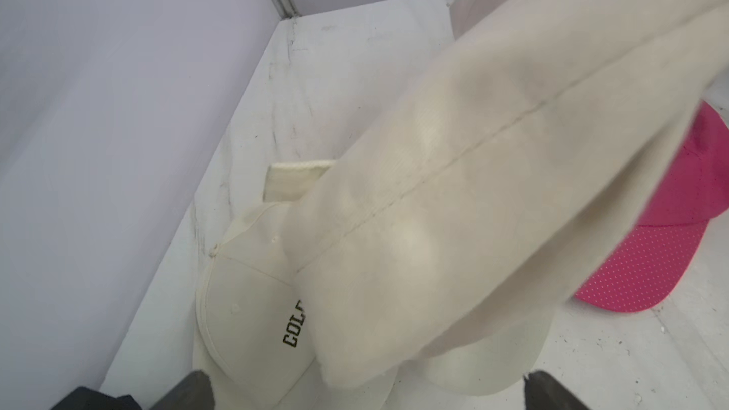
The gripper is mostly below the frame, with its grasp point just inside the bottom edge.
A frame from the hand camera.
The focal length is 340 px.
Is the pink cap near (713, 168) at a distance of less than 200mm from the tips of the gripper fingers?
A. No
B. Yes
A.
